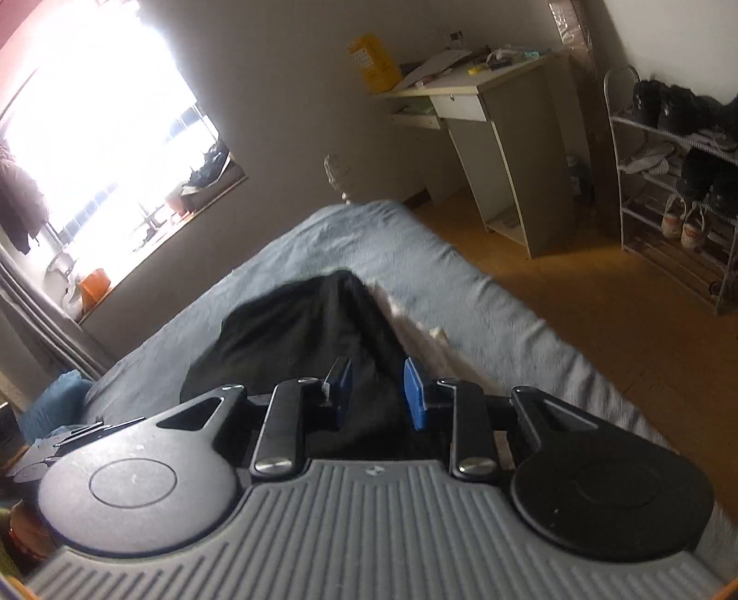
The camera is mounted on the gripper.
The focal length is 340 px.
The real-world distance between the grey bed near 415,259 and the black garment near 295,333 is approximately 42.3 centimetres.
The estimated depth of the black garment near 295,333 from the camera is 29.4 centimetres.
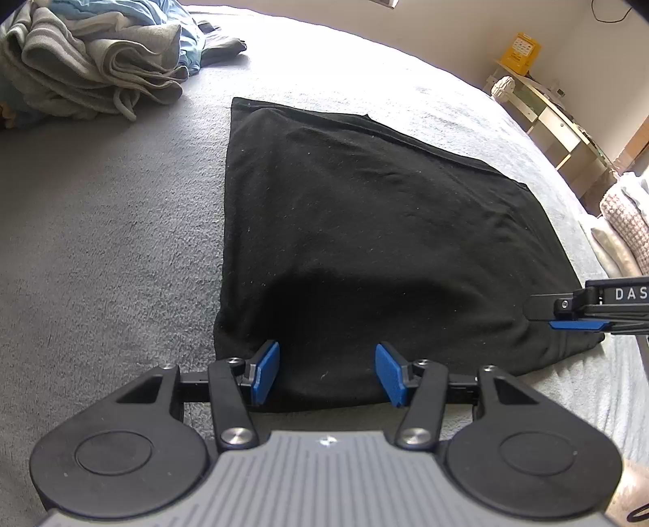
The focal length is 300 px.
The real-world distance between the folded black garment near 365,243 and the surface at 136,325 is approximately 15.0 centimetres.
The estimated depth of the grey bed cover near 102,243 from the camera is 14.7 centimetres.
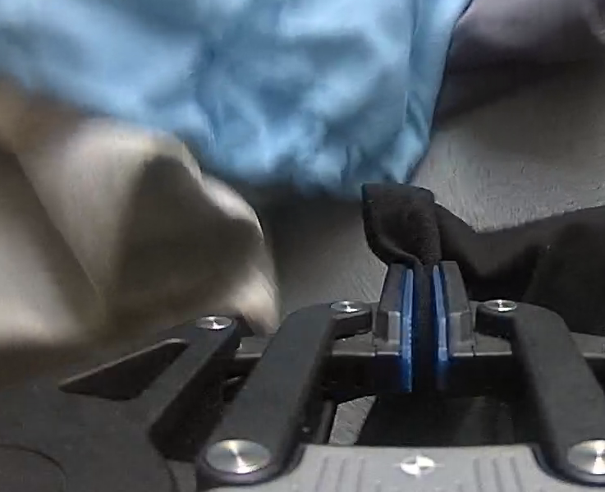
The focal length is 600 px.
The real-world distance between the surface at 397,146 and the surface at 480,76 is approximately 3.9 centimetres.
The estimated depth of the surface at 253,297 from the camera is 19.8 centimetres.
